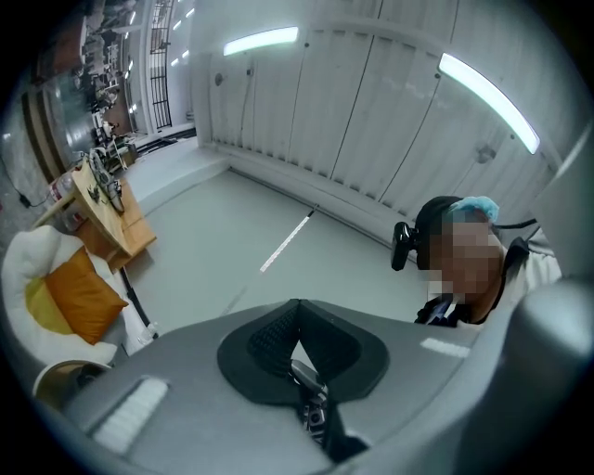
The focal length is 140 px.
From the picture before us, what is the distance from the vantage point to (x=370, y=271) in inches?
52.64

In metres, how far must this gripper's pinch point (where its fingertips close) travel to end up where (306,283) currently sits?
1.103

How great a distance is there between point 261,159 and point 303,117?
90.8cm

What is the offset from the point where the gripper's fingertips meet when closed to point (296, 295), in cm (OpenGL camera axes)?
(-3.5, -43.5, -95.8)

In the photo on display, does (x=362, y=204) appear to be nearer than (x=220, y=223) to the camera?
No

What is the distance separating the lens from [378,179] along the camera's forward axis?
1.515m

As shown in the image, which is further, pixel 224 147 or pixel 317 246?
pixel 224 147

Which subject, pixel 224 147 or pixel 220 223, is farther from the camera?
pixel 224 147

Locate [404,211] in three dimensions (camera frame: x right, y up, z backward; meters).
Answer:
(1.358, 0.297, -1.569)

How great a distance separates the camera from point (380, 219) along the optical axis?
1.559 metres

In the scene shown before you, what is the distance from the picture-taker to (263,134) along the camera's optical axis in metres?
1.855

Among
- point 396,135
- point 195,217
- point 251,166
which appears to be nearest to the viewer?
point 396,135

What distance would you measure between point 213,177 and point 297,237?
1785 mm

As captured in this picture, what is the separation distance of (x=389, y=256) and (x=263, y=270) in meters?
1.446

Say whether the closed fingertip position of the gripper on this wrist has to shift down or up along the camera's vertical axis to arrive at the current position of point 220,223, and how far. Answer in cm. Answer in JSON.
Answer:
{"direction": "up", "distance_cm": 18.2}

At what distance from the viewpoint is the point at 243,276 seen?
1.095 m

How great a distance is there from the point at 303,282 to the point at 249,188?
5.030 feet

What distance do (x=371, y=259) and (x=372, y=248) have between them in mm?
173

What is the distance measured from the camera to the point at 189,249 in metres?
1.148

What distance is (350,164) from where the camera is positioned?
1577 millimetres

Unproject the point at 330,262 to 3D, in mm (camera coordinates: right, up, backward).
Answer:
(302, -268, -1333)

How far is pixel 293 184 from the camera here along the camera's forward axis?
1.865m

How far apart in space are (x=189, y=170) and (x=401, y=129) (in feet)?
9.116

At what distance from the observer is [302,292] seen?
108.9 centimetres

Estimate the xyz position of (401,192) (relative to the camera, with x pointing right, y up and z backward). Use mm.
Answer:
(1234, 515, -1449)

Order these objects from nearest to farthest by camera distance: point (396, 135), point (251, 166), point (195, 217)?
point (396, 135) < point (195, 217) < point (251, 166)

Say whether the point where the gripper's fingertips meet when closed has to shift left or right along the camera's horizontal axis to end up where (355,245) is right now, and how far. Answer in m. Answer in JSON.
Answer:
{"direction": "right", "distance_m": 0.621}
